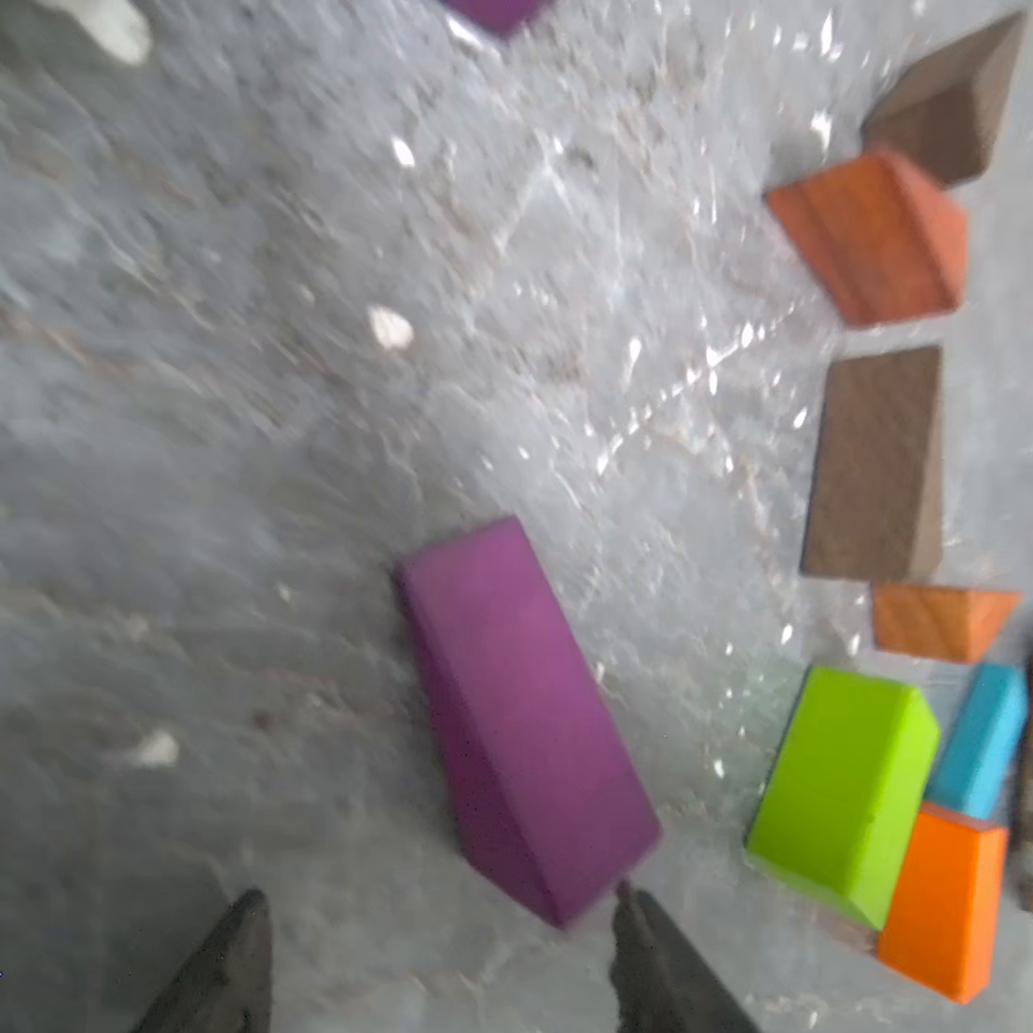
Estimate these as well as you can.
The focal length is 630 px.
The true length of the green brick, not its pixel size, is 6.2cm.
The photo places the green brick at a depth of 18.2cm.
